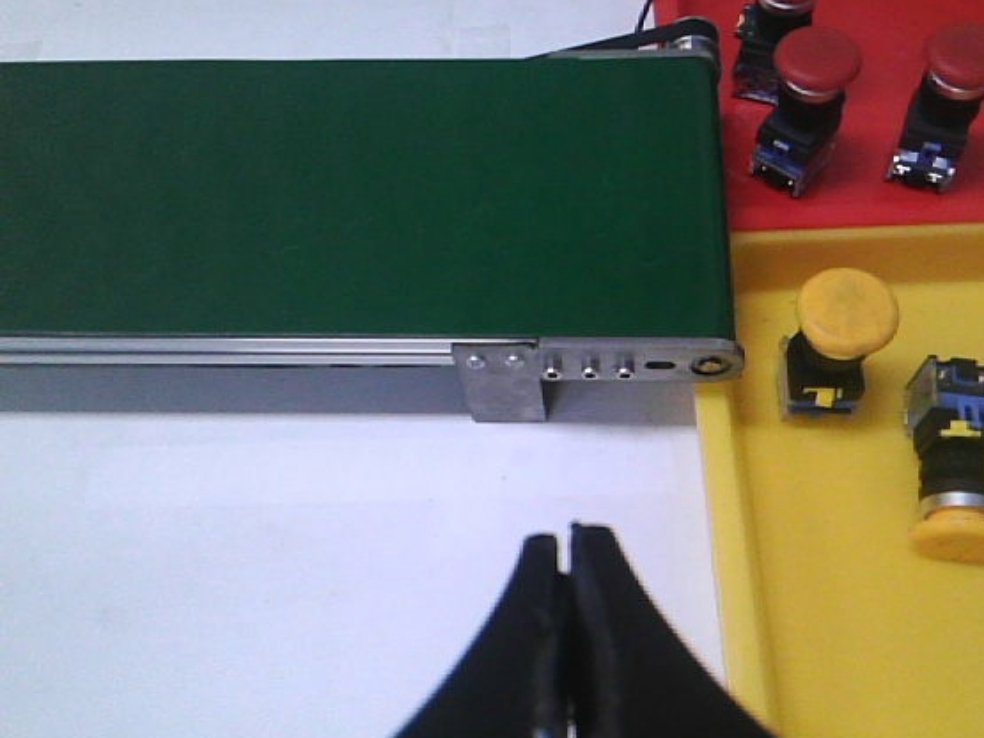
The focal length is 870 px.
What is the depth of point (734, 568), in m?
0.338
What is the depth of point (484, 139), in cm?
38.8
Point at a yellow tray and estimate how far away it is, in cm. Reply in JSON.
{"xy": [944, 683], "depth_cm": 33.7}
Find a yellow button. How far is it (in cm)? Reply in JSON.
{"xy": [844, 309], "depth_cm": 33.0}
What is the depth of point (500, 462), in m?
0.392
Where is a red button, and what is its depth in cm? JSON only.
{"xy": [970, 54], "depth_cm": 38.5}
